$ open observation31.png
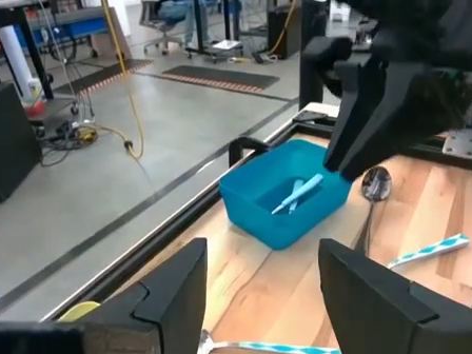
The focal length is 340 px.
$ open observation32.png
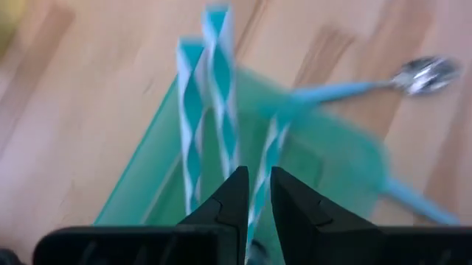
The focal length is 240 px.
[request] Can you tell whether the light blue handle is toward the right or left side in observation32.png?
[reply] right
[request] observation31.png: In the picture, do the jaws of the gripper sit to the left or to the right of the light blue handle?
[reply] left
